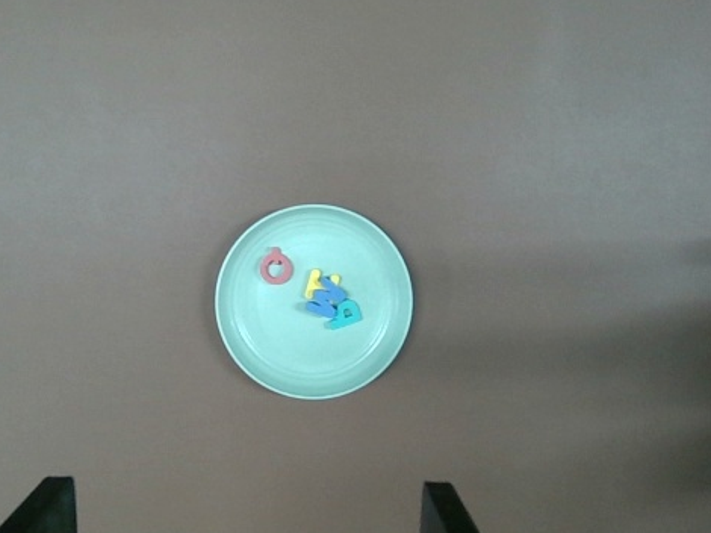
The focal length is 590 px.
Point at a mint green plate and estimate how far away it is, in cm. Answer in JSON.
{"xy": [304, 359], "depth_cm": 62.0}
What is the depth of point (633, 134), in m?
0.599
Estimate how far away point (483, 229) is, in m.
0.610
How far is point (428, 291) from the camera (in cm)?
61.8
